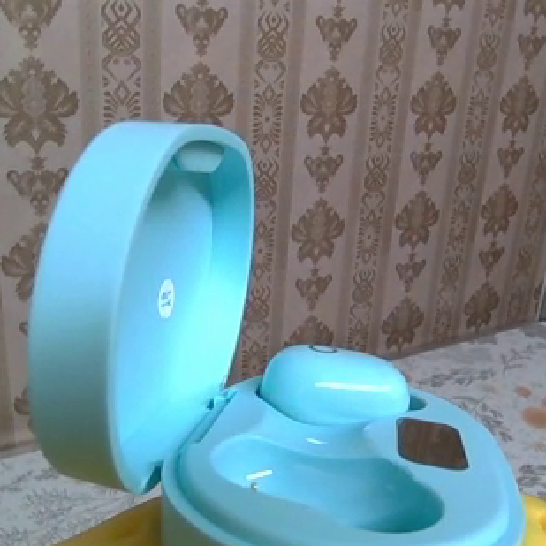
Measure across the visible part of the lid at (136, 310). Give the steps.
True size: about 3.5 cm
Edge pixels: (107, 485), (167, 124)
Size in pixels = sqrt((167 - 107)^2 + (485 - 124)^2) = 366 px
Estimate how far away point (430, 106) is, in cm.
77.3
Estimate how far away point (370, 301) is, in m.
0.830
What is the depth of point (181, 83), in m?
0.606
